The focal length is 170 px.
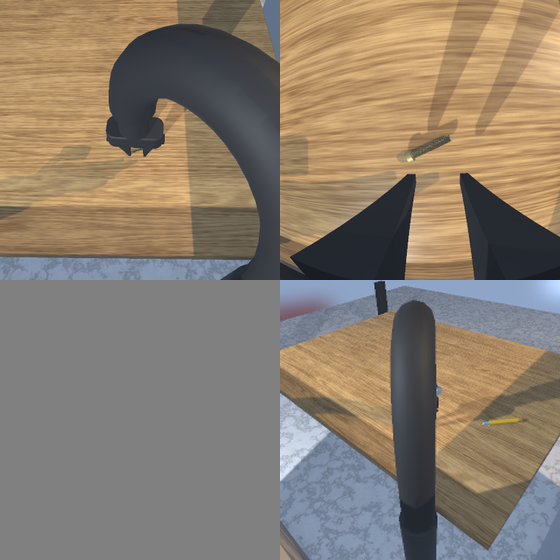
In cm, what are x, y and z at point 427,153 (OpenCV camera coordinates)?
(0.5, 0.9, 11.5)

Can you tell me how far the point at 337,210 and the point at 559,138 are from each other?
0.202m

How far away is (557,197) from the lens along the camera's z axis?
11.5 cm

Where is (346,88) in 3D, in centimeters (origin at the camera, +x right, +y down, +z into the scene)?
(-5.2, -3.5, 10.9)

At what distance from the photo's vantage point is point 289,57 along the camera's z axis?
10.6cm

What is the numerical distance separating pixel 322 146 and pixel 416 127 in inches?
3.06

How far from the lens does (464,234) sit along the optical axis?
0.132 meters

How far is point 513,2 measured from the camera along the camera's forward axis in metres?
0.080

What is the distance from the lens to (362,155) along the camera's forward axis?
0.120m

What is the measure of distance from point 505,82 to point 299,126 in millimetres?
161

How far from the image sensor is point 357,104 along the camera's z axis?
11.1 centimetres

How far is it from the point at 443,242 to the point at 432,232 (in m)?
0.018

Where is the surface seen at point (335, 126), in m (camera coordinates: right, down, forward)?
(-0.064, -0.010, 0.117)

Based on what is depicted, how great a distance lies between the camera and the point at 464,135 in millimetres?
109

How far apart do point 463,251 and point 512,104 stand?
140 mm

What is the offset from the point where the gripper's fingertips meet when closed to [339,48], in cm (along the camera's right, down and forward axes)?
(-7.0, -8.8, -0.1)

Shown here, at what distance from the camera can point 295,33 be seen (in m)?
0.100

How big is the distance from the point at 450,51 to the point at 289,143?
154mm

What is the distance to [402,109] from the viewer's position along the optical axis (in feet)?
0.357
